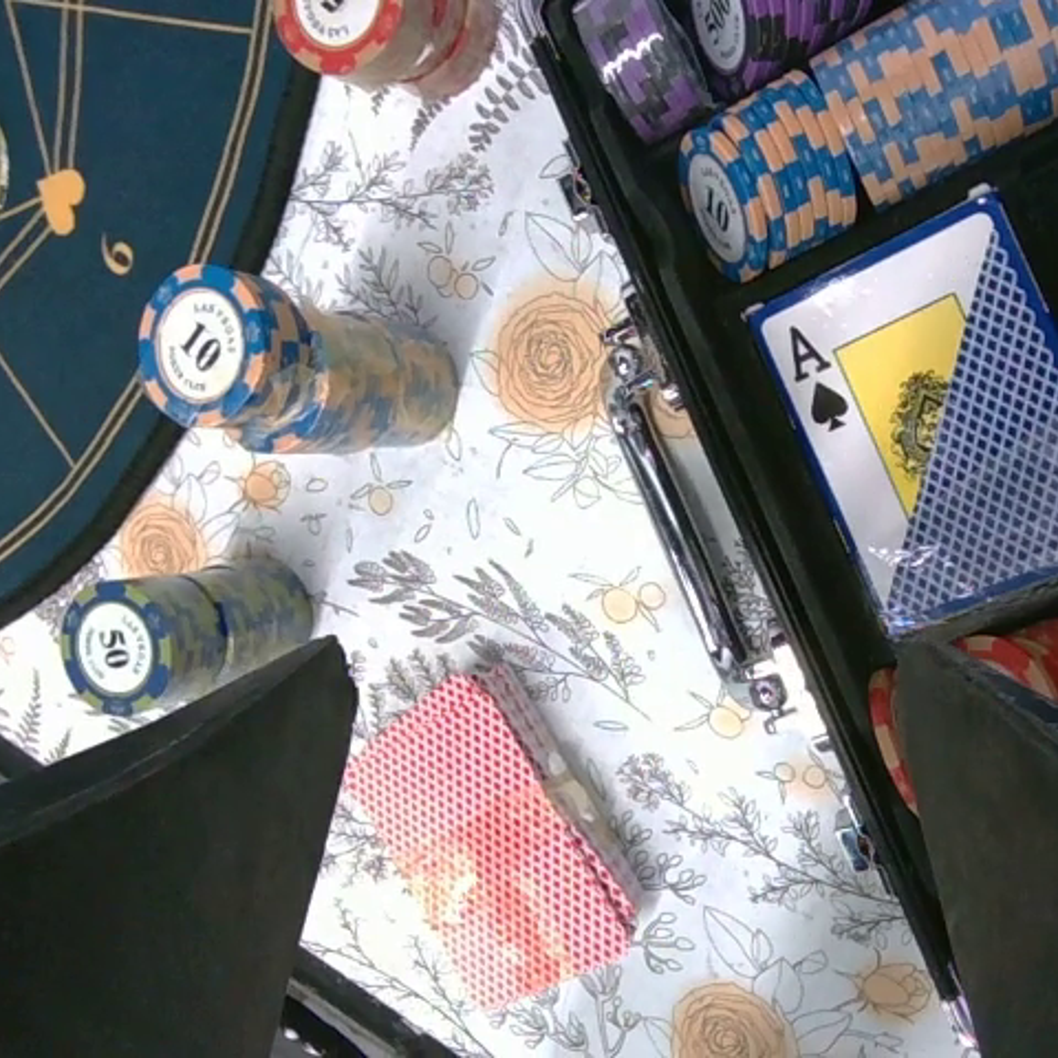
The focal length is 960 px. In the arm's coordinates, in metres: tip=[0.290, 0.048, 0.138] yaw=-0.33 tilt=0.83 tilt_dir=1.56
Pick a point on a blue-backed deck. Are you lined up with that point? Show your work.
Blue-backed deck: at (951, 406)
Where the gripper would land if it went straight down: (746, 577)
Offset right in the image: about 0.047 m
Offset up in the image: about 0.041 m
Image right, in the arm's axes = (cos(yaw), sin(yaw)) = (cos(-0.33), sin(-0.33)) = (0.946, -0.324)
Image up, in the arm's axes = (-sin(yaw), cos(yaw)) = (0.324, 0.946)
Move = offset right * image right + offset up * image up = 0.047 * (0.946, -0.324) + 0.041 * (0.324, 0.946) = (0.058, 0.024) m
Goal = tip + move = (0.290, 0.048) + (0.058, 0.024) = (0.348, 0.072) m
Distance to move = sqrt(0.058^2 + 0.024^2) = 0.063 m
Lined up (within 0.02 m)? 0.063 >= 0.02, so no
